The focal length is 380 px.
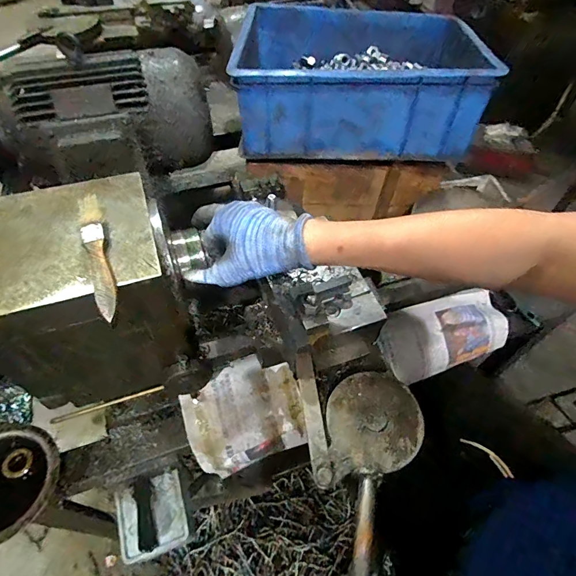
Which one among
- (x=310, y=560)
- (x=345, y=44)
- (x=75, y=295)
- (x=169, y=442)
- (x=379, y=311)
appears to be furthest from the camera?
(x=310, y=560)

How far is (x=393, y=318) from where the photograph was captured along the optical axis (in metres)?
0.61

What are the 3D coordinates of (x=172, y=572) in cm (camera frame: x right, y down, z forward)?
(-30.4, 75.1, 99.8)

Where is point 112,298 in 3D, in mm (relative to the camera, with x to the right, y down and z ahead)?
(-146, 9, 313)

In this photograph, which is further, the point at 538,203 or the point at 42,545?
the point at 538,203

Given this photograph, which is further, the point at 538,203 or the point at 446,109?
the point at 538,203

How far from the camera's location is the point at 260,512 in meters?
1.03

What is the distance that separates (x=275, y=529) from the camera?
39.63 inches

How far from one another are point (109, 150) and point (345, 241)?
40.2 cm

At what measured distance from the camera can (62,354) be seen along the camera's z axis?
376mm

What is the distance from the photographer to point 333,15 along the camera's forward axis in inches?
28.82

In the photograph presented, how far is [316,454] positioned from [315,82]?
0.49 m

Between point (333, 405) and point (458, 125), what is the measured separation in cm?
48.3

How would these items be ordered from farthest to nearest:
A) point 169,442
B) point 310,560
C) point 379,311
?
point 310,560
point 169,442
point 379,311

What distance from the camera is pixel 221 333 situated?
49.4 cm

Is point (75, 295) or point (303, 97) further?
point (303, 97)

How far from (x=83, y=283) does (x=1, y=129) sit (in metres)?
0.44

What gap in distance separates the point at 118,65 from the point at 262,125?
0.778 feet

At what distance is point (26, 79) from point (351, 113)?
48.1 centimetres

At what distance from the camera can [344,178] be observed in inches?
26.78

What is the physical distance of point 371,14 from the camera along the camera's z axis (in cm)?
72.9

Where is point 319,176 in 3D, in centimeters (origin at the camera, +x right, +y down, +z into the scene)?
(5.6, -19.9, 67.6)

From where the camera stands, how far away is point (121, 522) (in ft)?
1.71
